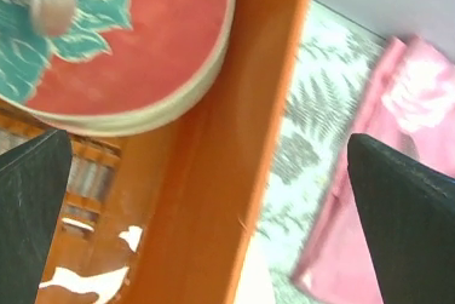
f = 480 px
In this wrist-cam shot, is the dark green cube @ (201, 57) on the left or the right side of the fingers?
I don't see any dark green cube in this image.
lateral offset of the orange plastic bin @ (240, 153) from the gripper fingers (cm)?
That's 2.1 centimetres right.
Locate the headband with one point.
This photo doesn't show any headband.
